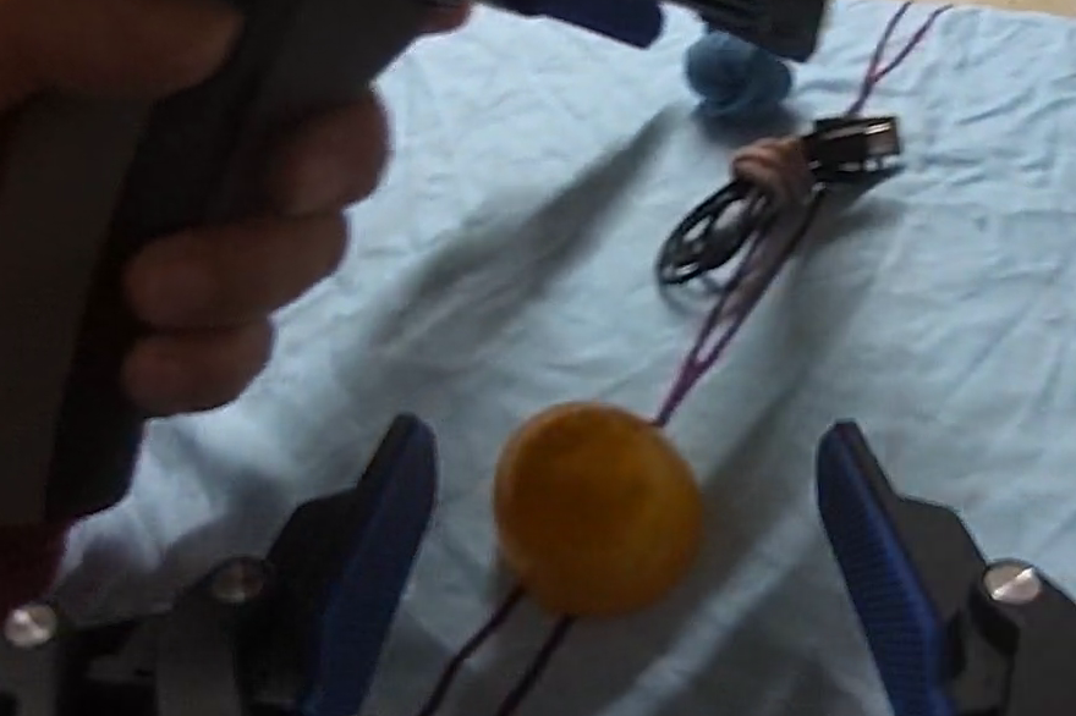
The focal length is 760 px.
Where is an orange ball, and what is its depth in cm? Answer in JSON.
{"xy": [594, 491], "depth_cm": 12.3}
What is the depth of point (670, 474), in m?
0.13
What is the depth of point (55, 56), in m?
0.07
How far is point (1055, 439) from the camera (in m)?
0.14
